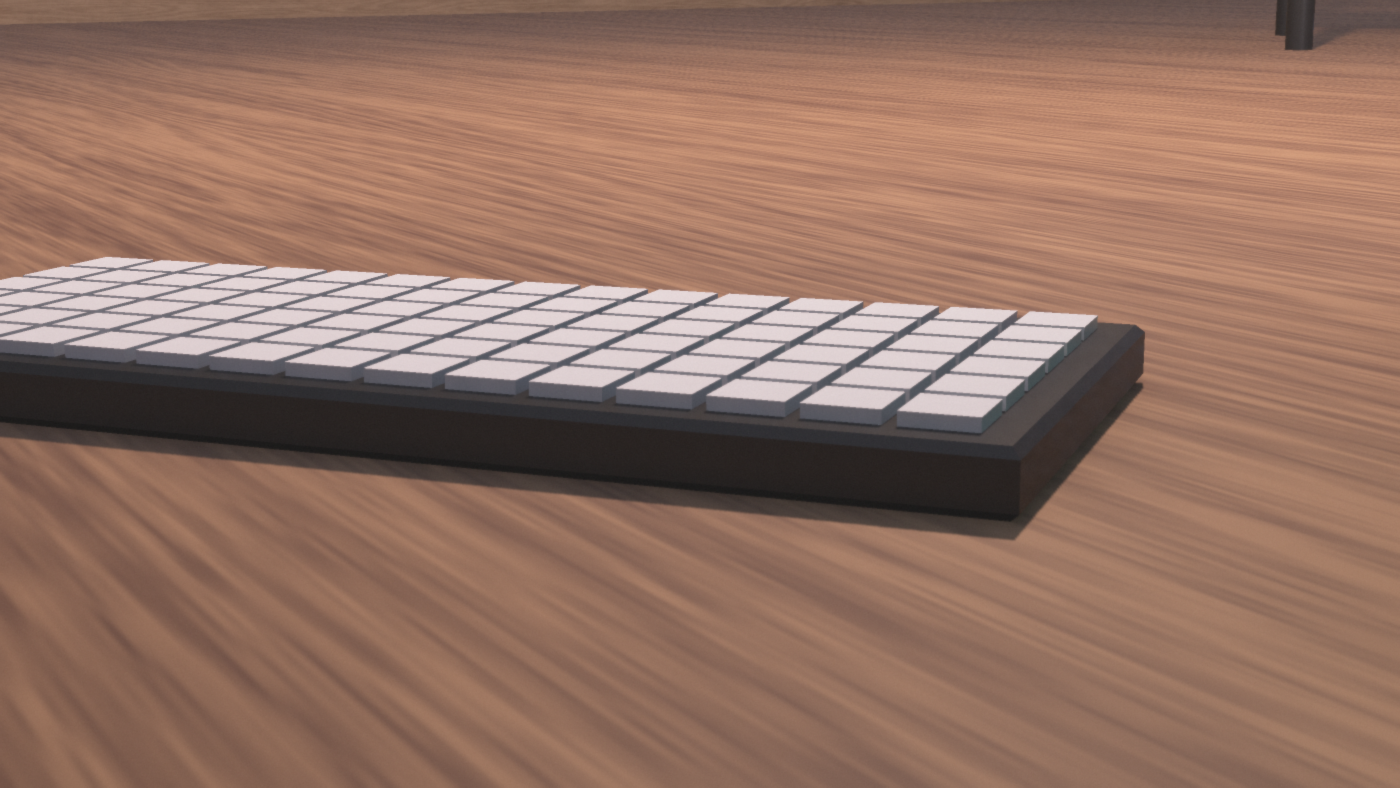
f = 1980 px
The camera depth at the keyboard at (x=571, y=379) is 39.5 centimetres.
The spot at (x=138, y=367) and the keyboard at (x=571, y=379) are 10.0 centimetres apart.
Measured from the camera, the farther of the spot at (x=706, y=332) and the spot at (x=929, y=390) is the spot at (x=706, y=332).
Of the spot at (x=420, y=78) and the spot at (x=241, y=399), the shallower in depth is the spot at (x=241, y=399).
When the spot at (x=1190, y=256) and the spot at (x=327, y=293) are compared by camera distance, the farther is the spot at (x=1190, y=256).
The spot at (x=138, y=367) sits 42.5 centimetres from the camera.
Measured point to point, the spot at (x=420, y=78) and the spot at (x=1190, y=256) are 112.0 centimetres apart.
